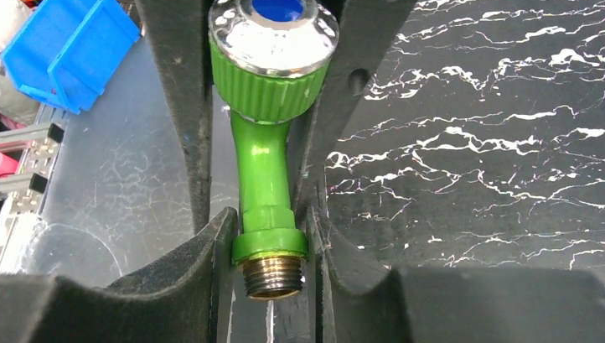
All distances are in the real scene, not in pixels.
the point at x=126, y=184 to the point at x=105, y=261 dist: 0.128 meters
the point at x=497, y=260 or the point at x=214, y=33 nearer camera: the point at x=214, y=33
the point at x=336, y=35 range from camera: 0.110 meters
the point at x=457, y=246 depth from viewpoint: 0.441 meters
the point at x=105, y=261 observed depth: 0.550 meters
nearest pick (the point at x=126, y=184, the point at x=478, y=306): the point at x=478, y=306
